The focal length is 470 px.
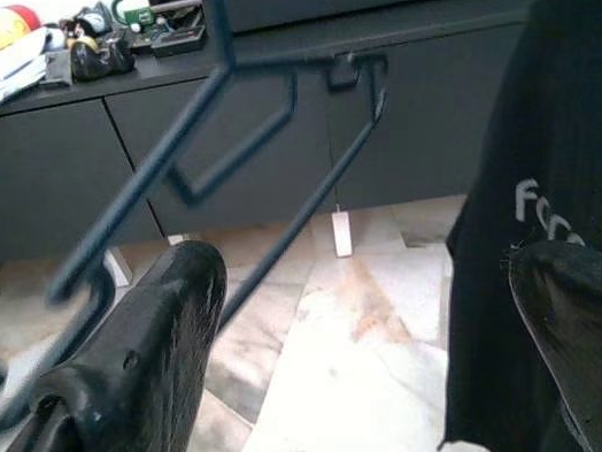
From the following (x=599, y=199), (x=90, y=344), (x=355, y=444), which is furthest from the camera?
(x=355, y=444)

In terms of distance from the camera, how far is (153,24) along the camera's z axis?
1.046 m

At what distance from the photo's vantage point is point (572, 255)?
0.083 m

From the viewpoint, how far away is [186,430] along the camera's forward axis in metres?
0.081

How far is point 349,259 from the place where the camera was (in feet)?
3.922

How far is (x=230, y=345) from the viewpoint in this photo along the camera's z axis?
1031mm

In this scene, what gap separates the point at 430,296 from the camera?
105.1 cm

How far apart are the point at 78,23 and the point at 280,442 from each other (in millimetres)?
983

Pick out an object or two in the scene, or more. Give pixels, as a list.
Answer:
- black hanger (218,137)

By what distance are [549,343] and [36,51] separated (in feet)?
3.608

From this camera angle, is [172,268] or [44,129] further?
[44,129]

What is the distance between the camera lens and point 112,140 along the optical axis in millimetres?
860

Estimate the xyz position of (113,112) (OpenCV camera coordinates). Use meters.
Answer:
(-0.337, -0.203, 0.826)

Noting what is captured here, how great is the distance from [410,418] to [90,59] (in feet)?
2.861

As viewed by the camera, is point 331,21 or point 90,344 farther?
point 331,21

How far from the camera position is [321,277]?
1.160 meters

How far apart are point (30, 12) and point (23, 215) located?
1.622 feet

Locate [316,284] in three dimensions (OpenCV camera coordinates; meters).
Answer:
(0.038, 0.147, 1.144)
